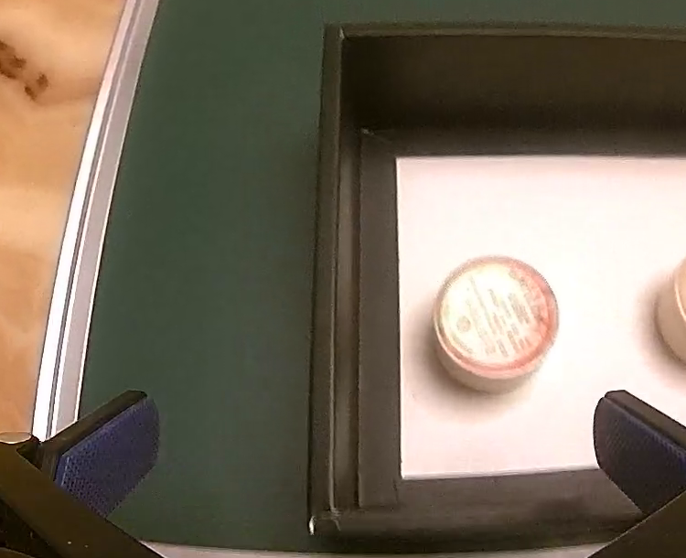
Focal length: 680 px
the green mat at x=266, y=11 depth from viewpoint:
300 mm
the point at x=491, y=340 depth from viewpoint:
206 mm
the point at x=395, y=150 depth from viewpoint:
261 mm
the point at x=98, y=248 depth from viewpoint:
258 mm
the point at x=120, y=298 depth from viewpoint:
251 mm
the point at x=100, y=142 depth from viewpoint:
276 mm
